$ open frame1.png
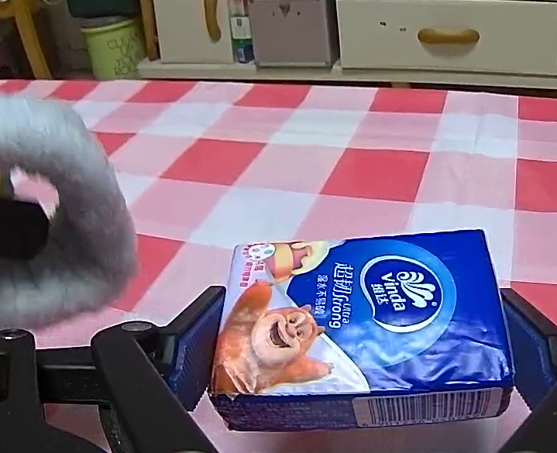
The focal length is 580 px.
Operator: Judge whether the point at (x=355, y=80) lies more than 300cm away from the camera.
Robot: no
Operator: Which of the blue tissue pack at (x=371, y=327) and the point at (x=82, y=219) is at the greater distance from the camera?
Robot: point at (x=82, y=219)
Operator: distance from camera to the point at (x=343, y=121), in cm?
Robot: 38.1
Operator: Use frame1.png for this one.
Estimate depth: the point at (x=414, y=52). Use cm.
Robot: 124.6
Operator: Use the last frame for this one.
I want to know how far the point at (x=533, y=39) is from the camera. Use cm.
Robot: 113.1
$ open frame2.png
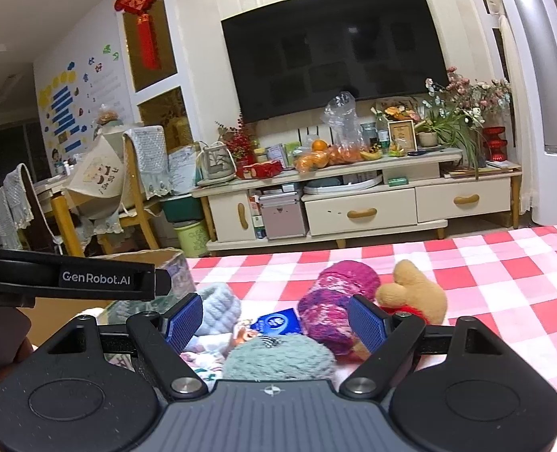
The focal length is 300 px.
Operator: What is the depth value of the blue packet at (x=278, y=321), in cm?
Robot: 30.2
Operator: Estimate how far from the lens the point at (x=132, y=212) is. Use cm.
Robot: 156.3
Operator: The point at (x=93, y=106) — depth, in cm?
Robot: 192.0
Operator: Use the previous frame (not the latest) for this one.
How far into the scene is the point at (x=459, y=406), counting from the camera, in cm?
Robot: 10.8
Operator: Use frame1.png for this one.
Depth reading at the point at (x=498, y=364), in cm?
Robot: 10.5
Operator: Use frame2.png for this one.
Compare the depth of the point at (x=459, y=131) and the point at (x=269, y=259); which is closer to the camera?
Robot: point at (x=269, y=259)
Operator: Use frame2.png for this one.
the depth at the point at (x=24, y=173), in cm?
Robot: 114.9
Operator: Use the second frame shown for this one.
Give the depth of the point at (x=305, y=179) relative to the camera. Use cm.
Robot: 137.2
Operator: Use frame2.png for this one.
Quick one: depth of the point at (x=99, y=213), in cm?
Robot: 157.3
